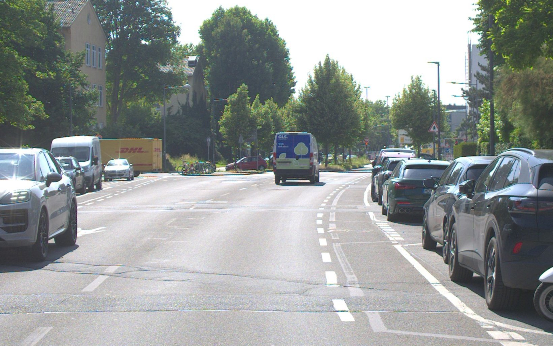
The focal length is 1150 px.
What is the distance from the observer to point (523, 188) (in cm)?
1121

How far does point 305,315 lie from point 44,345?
2791 mm

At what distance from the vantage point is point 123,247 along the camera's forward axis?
63.5 feet

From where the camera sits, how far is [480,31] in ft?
131

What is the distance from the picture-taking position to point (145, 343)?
30.6ft

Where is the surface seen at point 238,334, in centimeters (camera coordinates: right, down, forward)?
(-32, 136, 975)

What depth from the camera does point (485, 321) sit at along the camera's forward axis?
10.7 m

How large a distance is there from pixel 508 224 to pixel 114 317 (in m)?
3.84

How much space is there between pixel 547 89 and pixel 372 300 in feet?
59.4

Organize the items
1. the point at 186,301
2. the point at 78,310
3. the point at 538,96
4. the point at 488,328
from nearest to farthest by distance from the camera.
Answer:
the point at 488,328 < the point at 78,310 < the point at 186,301 < the point at 538,96

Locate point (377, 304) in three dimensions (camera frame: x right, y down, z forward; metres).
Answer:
(1.03, 1.33, 11.84)

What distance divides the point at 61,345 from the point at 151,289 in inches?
158

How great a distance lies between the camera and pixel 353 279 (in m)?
14.2

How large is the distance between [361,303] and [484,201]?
6.79 feet

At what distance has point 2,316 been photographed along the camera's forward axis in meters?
11.0

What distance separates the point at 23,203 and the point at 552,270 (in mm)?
8666

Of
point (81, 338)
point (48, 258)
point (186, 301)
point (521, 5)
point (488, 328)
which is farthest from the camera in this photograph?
point (521, 5)

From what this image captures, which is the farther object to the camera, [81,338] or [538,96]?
[538,96]

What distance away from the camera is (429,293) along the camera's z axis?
13008 mm

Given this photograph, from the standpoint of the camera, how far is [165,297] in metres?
12.5

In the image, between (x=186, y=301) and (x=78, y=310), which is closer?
(x=78, y=310)

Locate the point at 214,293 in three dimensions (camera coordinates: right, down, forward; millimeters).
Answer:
(-693, 1329, 12813)

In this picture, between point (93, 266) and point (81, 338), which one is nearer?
point (81, 338)
